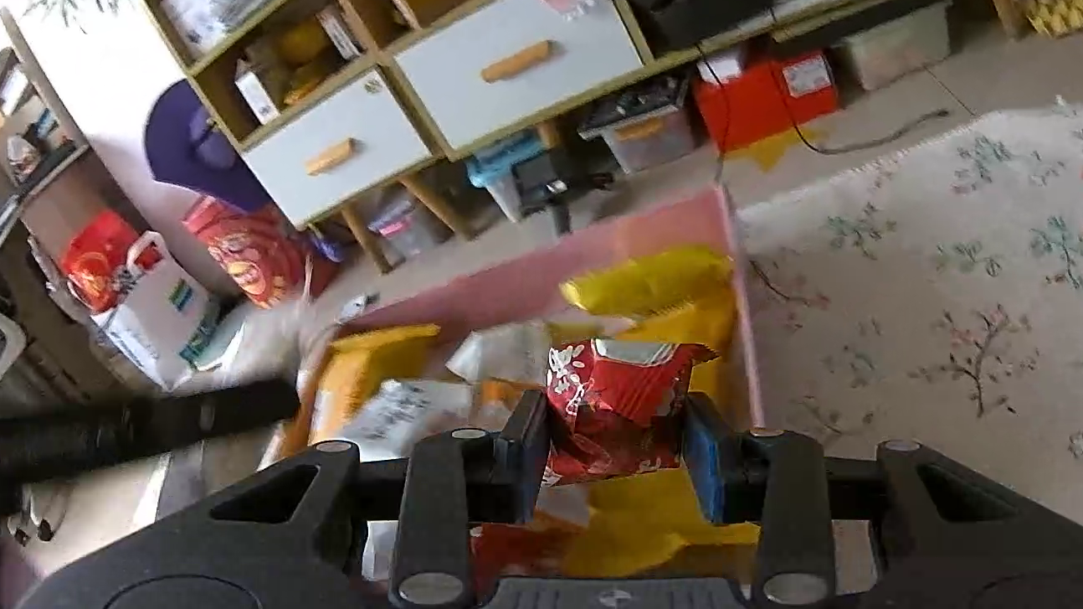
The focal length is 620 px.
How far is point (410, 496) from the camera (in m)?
0.074
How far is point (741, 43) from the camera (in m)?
0.932
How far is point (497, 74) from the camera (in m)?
0.928
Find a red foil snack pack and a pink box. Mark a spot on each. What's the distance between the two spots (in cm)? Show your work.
Red foil snack pack: at (617, 397), depth ~ 12.0 cm
Pink box: at (520, 287), depth ~ 32.6 cm
Difference across the image ~ 5.3 cm
Depth difference = 32.6 - 12.0 = 20.6 cm
Straight-line distance = sqrt(difference across the image**2 + depth difference**2) = sqrt(5.3**2 + 20.6**2) = 21.3 cm
